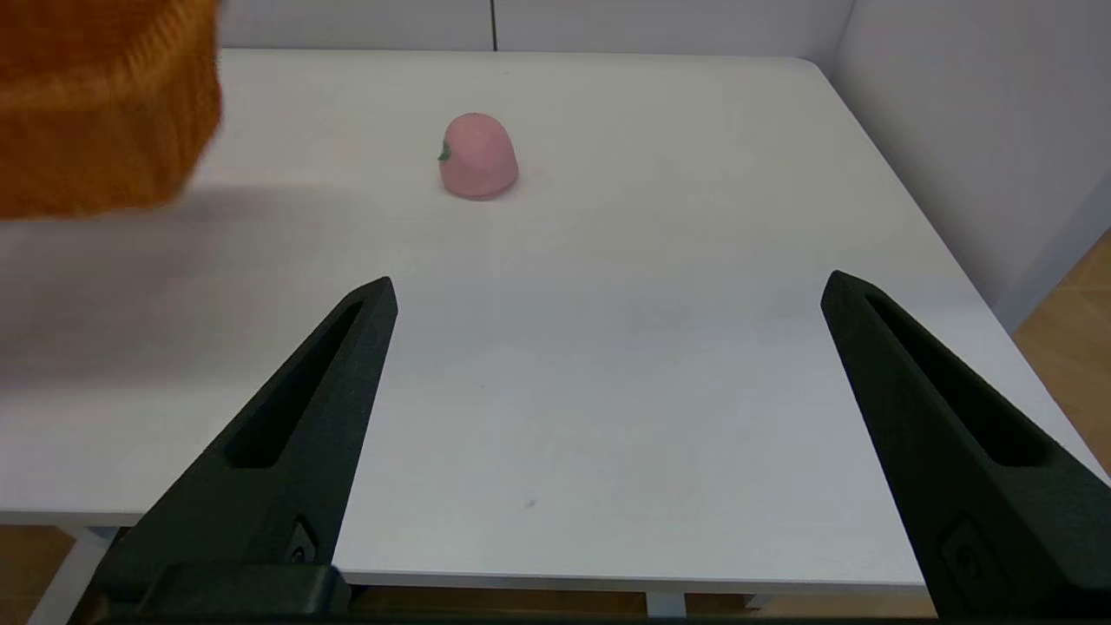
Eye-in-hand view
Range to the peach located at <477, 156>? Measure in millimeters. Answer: Approximately 437mm.
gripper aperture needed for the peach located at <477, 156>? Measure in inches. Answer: roughly 2.4in
